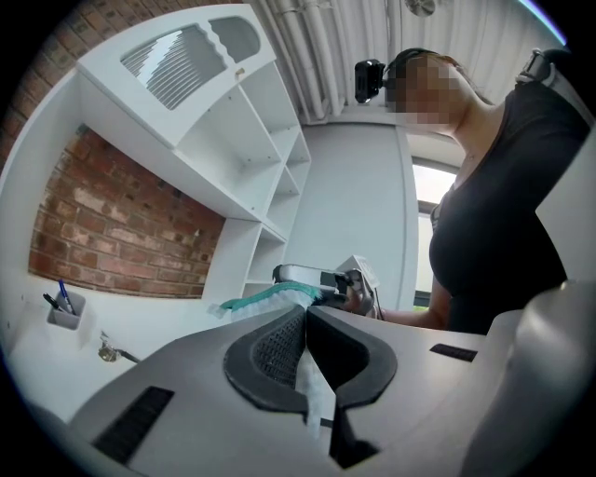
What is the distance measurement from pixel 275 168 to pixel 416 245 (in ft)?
3.273

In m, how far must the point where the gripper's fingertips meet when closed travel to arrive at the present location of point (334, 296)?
0.082

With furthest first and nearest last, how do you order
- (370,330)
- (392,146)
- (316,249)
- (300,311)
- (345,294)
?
(392,146) > (316,249) > (345,294) > (300,311) > (370,330)

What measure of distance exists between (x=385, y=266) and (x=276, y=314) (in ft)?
3.017

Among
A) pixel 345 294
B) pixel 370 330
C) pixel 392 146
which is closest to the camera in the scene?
pixel 370 330

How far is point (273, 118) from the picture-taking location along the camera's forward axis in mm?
690

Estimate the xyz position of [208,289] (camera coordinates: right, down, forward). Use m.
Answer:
(-0.440, 0.240, 0.567)

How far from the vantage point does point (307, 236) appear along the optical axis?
3.283 ft

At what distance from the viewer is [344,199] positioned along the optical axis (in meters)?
1.031

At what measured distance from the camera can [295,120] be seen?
0.694 meters

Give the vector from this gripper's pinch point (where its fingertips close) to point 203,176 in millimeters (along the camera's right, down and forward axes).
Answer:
(-268, -215, 199)

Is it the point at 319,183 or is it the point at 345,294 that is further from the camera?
the point at 319,183

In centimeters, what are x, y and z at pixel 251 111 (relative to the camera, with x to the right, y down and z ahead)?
(-18.5, -46.4, 39.7)

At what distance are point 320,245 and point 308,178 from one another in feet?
2.028

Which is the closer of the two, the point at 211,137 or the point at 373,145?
the point at 211,137

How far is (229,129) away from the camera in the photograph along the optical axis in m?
0.487

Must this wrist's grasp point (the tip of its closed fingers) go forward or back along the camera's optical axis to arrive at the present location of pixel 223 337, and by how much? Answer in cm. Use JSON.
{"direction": "back", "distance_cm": 5.2}

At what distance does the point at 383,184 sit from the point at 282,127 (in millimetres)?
851

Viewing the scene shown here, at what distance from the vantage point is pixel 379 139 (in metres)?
1.159

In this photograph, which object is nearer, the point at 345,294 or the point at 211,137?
the point at 345,294

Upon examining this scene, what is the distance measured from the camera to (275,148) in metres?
0.574

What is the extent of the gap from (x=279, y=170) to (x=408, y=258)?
0.935 meters

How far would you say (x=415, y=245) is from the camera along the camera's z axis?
802 millimetres

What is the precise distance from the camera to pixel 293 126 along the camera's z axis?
732 mm

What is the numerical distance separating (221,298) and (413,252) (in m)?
1.125

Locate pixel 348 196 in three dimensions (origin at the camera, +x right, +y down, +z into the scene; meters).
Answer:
(0.356, -0.322, 1.032)

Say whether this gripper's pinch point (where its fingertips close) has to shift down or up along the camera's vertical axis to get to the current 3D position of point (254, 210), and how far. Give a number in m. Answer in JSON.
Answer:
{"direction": "up", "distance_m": 0.176}
